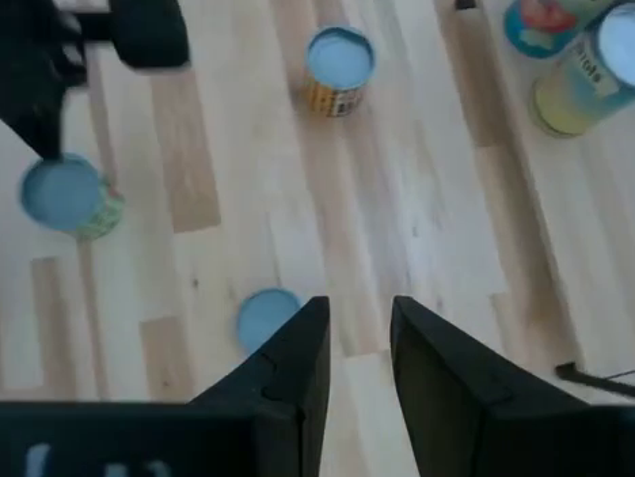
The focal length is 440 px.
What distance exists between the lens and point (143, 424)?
3.4 cm

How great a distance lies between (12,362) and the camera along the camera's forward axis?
15.19 inches

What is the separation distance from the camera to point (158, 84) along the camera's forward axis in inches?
17.10

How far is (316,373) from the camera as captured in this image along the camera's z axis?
76 millimetres

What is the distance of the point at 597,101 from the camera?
349 millimetres

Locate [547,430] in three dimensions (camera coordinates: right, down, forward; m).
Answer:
(0.024, 0.020, 0.045)

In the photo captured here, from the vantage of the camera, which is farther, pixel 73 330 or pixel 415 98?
pixel 415 98

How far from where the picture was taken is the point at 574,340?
0.390 m

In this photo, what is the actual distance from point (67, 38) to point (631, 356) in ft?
1.617

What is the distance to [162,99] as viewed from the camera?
0.432 meters

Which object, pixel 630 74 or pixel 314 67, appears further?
pixel 314 67

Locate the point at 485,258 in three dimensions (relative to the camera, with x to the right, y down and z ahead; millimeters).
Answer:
(168, 20, 438)

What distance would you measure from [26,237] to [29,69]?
10.47 inches

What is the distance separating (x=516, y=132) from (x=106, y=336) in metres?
0.423

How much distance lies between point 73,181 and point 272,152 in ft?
0.574

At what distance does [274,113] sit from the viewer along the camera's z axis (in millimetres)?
441

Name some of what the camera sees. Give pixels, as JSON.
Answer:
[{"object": "blue-topped can", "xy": [270, 318]}]

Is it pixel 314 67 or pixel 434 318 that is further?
pixel 314 67
